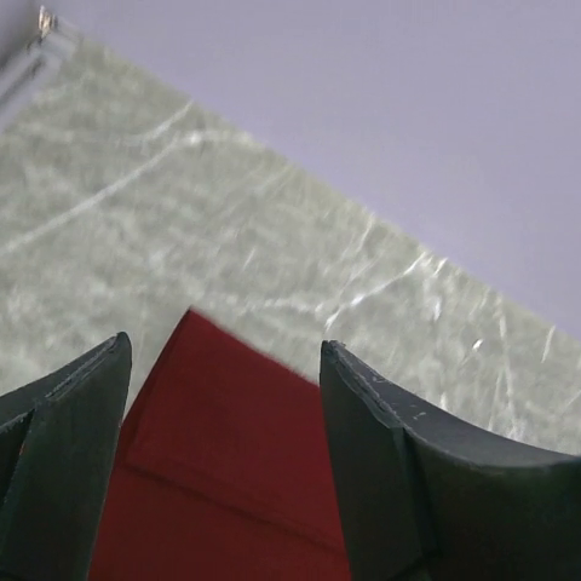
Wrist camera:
Query: How far is the red cloth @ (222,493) laterally from where the fingertips are in mm? A rough figure will do.
Result: Left by 9 mm
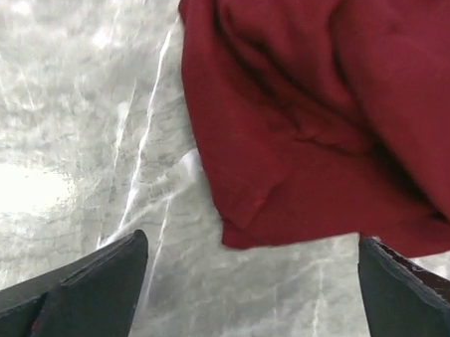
Query: How far is the red cloth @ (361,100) laterally from where the fingertips are?
[A] right by 52 mm [B] left by 52 mm
Result: A
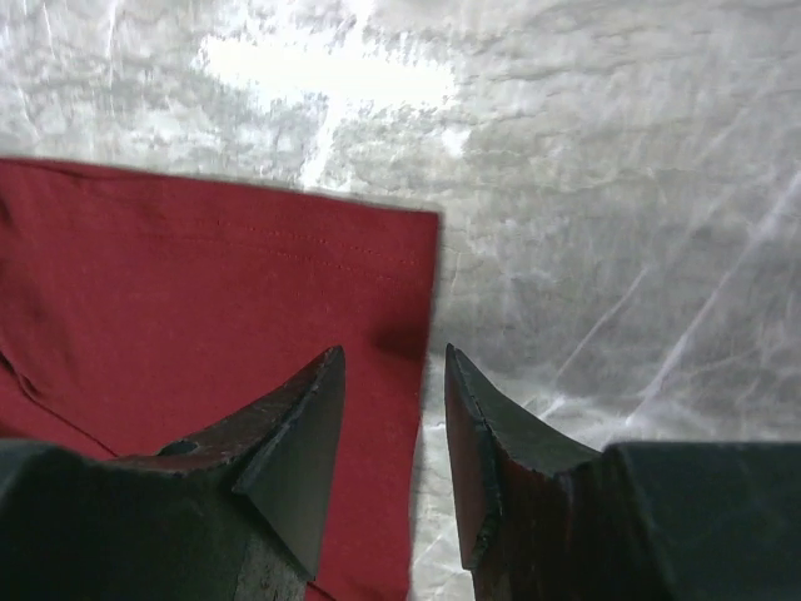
Query: How far is the red cloth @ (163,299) laterally from where the fingertips are?
[A] right by 87 mm [B] left by 87 mm
Result: B
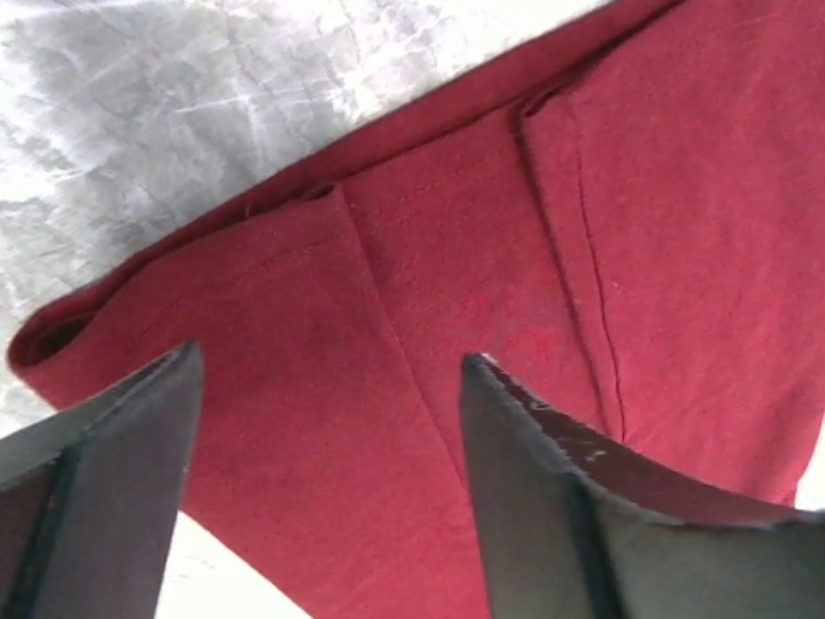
Query: How far is the red cloth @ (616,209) laterally from where the fingertips are?
[A] left by 87 mm [B] right by 87 mm
Result: B
